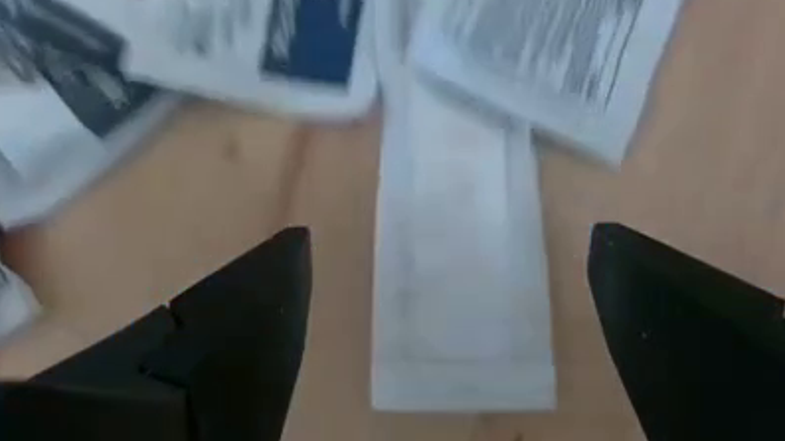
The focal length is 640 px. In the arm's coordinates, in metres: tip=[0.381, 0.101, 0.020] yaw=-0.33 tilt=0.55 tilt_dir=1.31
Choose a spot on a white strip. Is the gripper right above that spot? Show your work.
White strip: pixel (457, 262)
Spot straight below the gripper: (444, 247)
Offset right in the picture ≈ 0.003 m
Offset up in the picture ≈ -0.002 m
Picture right, in the arm's axes = (cos(yaw), sin(yaw)) = (cos(-0.33), sin(-0.33)) = (0.946, -0.324)
Picture up, in the arm's axes = (-sin(yaw), cos(yaw)) = (0.324, 0.946)
Move = offset right * picture right + offset up * picture up = 0.003 * (0.946, -0.324) + (-0.002) * (0.324, 0.946) = (0.002, -0.003) m
Goal = tip + move = (0.381, 0.101) + (0.002, -0.003) = (0.383, 0.098) m
Distance to move = sqrt(0.002^2 + (-0.003)^2) = 0.004 m
Lined up (within 0.02 m)? 0.004 < 0.02, so yes
